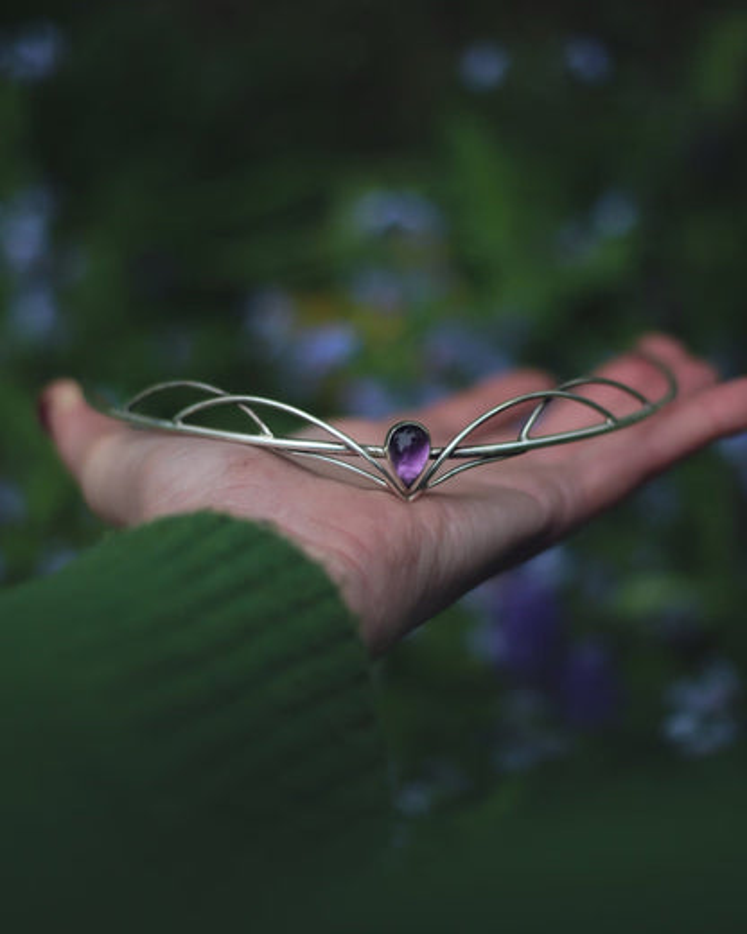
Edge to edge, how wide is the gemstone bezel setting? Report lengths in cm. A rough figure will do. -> Somewhere near 1 centimeter.
